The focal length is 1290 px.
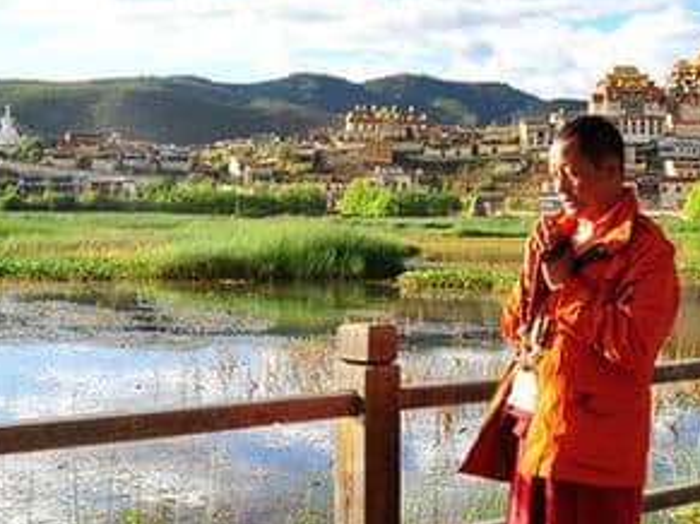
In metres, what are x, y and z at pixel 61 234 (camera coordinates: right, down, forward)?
(-9.52, -0.90, 43.25)

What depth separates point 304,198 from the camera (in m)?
74.6

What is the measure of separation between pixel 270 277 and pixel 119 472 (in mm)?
23178

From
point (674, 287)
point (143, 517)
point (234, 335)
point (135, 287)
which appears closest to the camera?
point (674, 287)

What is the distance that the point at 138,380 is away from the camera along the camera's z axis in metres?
14.4

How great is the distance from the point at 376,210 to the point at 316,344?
198 feet

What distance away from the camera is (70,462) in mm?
9937

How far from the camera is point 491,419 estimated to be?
3.38m

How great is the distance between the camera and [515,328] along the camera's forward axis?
10.7ft

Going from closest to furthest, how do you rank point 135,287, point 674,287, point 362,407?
point 674,287
point 362,407
point 135,287

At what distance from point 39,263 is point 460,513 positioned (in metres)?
26.3

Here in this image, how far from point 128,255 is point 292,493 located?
25.4 meters

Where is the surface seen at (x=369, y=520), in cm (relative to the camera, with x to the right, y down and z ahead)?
(5, 73, 361)

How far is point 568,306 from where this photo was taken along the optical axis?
3042 mm

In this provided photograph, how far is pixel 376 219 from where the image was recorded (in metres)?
69.3

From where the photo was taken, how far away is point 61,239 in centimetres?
4037

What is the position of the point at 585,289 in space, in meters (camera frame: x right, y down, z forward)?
(0.56, 0.07, 3.05)

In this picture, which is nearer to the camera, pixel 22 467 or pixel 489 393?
pixel 489 393

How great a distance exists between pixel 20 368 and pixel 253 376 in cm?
335

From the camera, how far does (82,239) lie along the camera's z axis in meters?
40.3

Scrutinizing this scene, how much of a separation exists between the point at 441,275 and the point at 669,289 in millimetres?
27992

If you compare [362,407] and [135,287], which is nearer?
[362,407]

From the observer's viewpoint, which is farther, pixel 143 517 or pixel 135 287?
pixel 135 287
